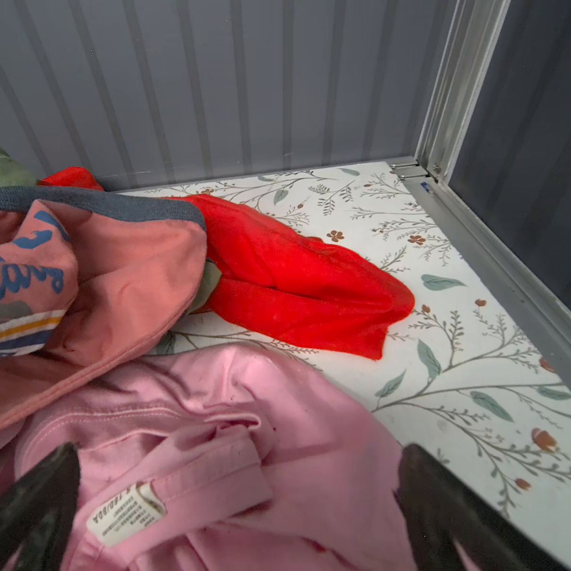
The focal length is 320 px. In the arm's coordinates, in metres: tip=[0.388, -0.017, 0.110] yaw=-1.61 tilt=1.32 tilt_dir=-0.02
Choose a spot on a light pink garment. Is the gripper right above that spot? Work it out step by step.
Light pink garment: pixel (233, 467)
Spot straight below the gripper: (249, 523)
Offset right in the picture ≈ -0.006 m
Offset up in the picture ≈ 0.017 m
Picture right, in the arm's axes = (cos(yaw), sin(yaw)) = (cos(-1.61), sin(-1.61)) = (-0.039, -0.999)
Picture up, in the arm's axes = (-sin(yaw), cos(yaw)) = (0.999, -0.039)
Move = offset right · picture right + offset up · picture up = -0.006 · (-0.039, -0.999) + 0.017 · (0.999, -0.039) = (0.017, 0.005) m
Target = tip + move = (0.388, -0.017) + (0.017, 0.005) = (0.405, -0.012) m
Distance to move = √(0.017² + 0.005²) = 0.018 m
Lined up (within 0.02 m)? 0.018 < 0.02, so yes
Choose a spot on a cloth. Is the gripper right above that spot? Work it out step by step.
Cloth: pixel (17, 270)
Spot straight below the gripper: (249, 523)
Offset right in the picture ≈ -0.100 m
Offset up in the picture ≈ 0.075 m
Picture right, in the arm's axes = (cos(yaw), sin(yaw)) = (cos(-1.61), sin(-1.61)) = (-0.039, -0.999)
Picture up, in the arm's axes = (-sin(yaw), cos(yaw)) = (0.999, -0.039)
Move = offset right · picture right + offset up · picture up = -0.100 · (-0.039, -0.999) + 0.075 · (0.999, -0.039) = (0.079, 0.097) m
Target = tip + move = (0.388, -0.017) + (0.079, 0.097) = (0.467, 0.080) m
Distance to move = √(0.079² + 0.097²) = 0.125 m
Lined up (within 0.02 m)? 0.125 ≥ 0.02, so no
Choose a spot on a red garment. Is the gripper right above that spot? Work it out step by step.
Red garment: pixel (81, 175)
Spot straight below the gripper: (249, 523)
Offset right in the picture ≈ -0.189 m
Offset up in the picture ≈ 0.323 m
Picture right, in the arm's axes = (cos(yaw), sin(yaw)) = (cos(-1.61), sin(-1.61)) = (-0.039, -0.999)
Picture up, in the arm's axes = (-sin(yaw), cos(yaw)) = (0.999, -0.039)
Move = offset right · picture right + offset up · picture up = -0.189 · (-0.039, -0.999) + 0.323 · (0.999, -0.039) = (0.330, 0.176) m
Target = tip + move = (0.388, -0.017) + (0.330, 0.176) = (0.718, 0.159) m
Distance to move = √(0.330² + 0.176²) = 0.374 m
Lined up (within 0.02 m)? 0.374 ≥ 0.02, so no
